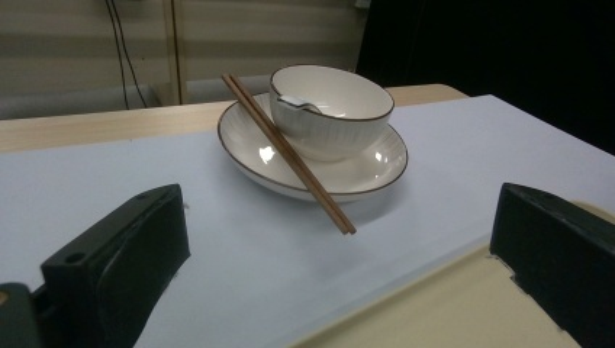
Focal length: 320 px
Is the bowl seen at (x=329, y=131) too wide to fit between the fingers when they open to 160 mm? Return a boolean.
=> false
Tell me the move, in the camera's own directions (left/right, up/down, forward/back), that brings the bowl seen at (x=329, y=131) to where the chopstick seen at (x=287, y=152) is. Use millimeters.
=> left: 34 mm, down: 17 mm, forward: 2 mm
